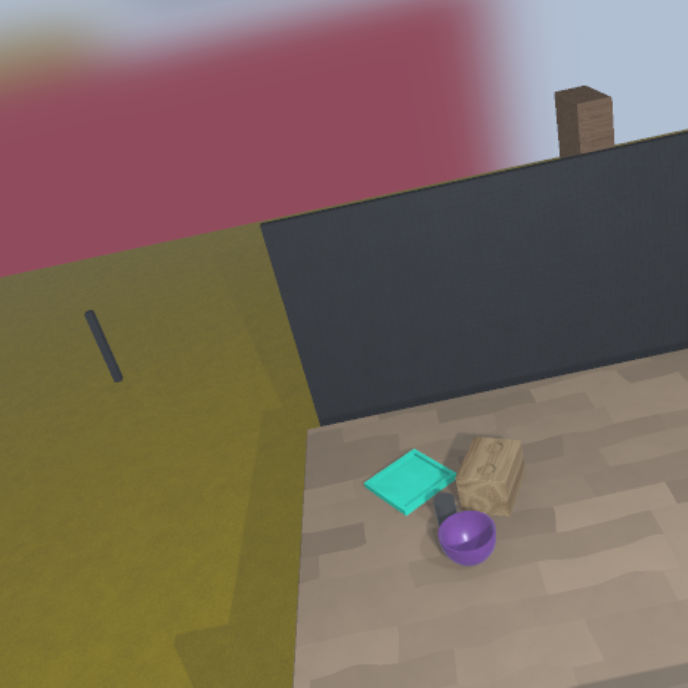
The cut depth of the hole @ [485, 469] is 0.6 centimetres.
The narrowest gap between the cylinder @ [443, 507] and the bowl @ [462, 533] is 2.0 centimetres.
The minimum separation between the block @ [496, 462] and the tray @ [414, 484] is 3.2 centimetres.
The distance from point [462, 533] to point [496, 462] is 12.3 centimetres.
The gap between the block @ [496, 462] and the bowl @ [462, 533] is 4.3 centimetres.
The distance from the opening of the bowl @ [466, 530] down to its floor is 4.4 centimetres.
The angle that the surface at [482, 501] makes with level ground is 90 deg.
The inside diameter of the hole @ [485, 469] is 3.0 centimetres.
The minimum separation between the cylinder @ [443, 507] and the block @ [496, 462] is 1.5 centimetres.
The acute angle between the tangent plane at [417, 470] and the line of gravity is 90 deg.
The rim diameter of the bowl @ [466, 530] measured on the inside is 8.0 centimetres.
